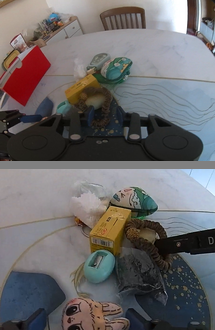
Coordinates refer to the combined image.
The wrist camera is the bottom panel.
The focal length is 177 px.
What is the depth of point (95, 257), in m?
0.189
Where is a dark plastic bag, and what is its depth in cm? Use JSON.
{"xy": [140, 275], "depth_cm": 17.8}
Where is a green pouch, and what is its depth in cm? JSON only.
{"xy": [135, 200], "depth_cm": 23.4}
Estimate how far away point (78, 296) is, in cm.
18.1
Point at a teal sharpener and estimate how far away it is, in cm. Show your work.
Location: (100, 266)
Opposite edges: (88, 281), (109, 251)
Span in the image = sqrt((109 - 88)^2 + (281 - 251)^2) = 37 px
Actual span: about 3.9 cm
Depth = focal length * actual span / span in the image = 177 * 3.9 / 37 = 18.7 cm
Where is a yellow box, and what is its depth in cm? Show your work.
Location: (109, 230)
Opposite edges: (94, 226), (123, 235)
Span in the image = sqrt((123 - 94)^2 + (235 - 226)^2) = 30 px
Actual span: about 3.6 cm
Depth = focal length * actual span / span in the image = 177 * 3.6 / 30 = 21.2 cm
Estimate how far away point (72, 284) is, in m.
0.189
